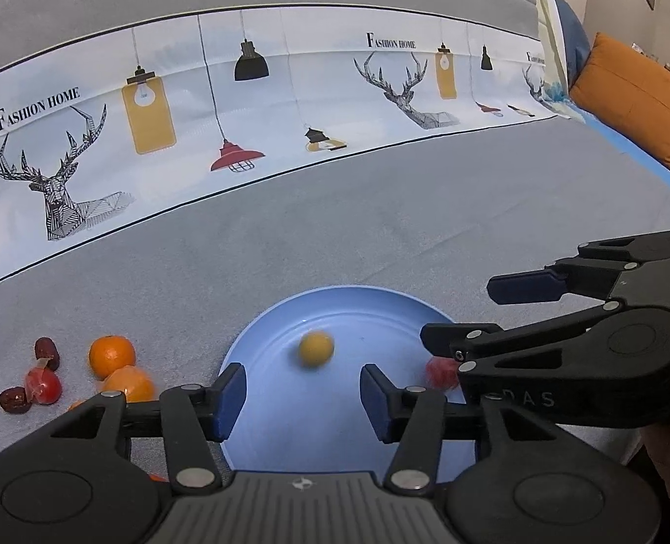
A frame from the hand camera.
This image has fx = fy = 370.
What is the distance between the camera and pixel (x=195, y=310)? Measured from the camera, pixel (x=195, y=310) is 11.8 in away.
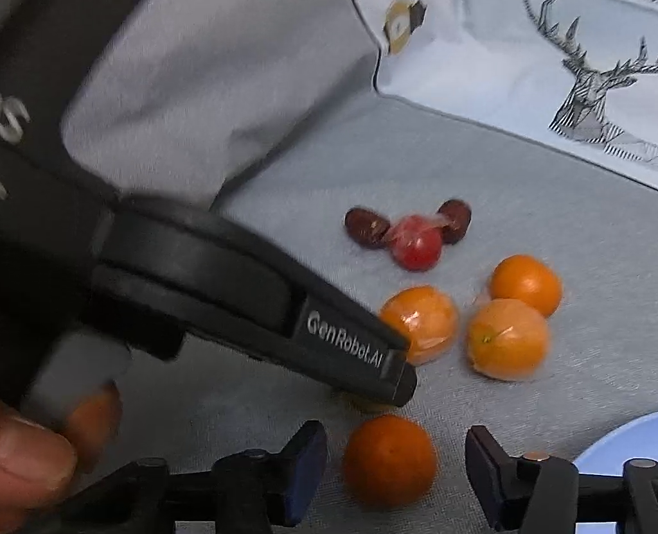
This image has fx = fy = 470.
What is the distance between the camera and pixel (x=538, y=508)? Measured from the camera, pixel (x=538, y=508) is 2.7 in away.
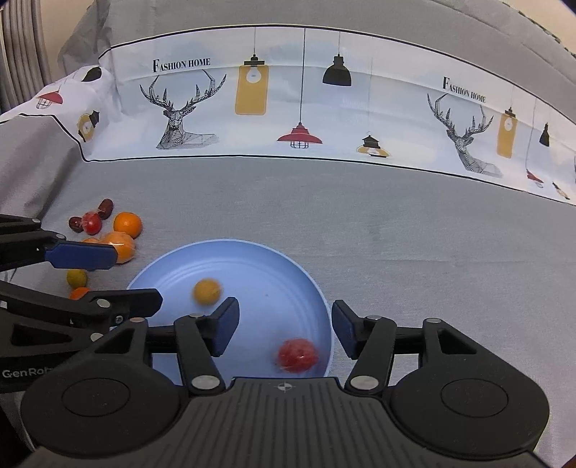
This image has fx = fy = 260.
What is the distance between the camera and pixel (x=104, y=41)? Measured from the camera, pixel (x=104, y=41) is 15.7 in away.
